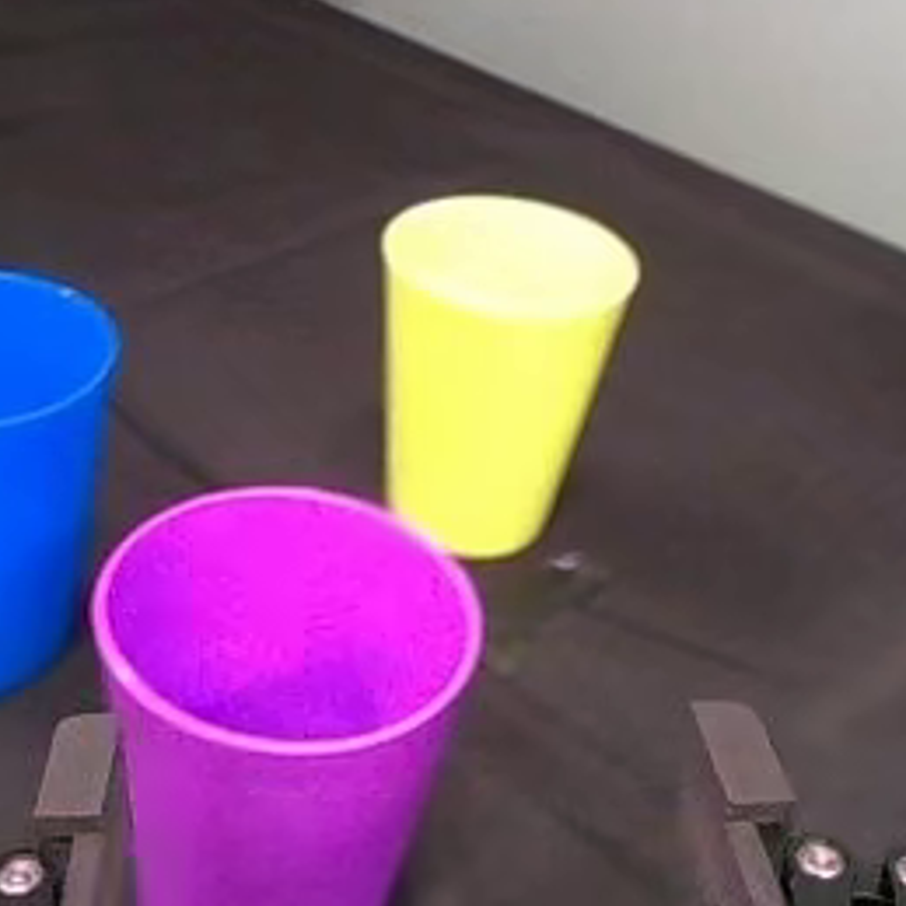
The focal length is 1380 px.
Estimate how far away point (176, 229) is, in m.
0.53
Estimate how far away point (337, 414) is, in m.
0.42
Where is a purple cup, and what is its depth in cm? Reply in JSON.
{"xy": [285, 638], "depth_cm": 26.6}
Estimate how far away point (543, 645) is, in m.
0.34
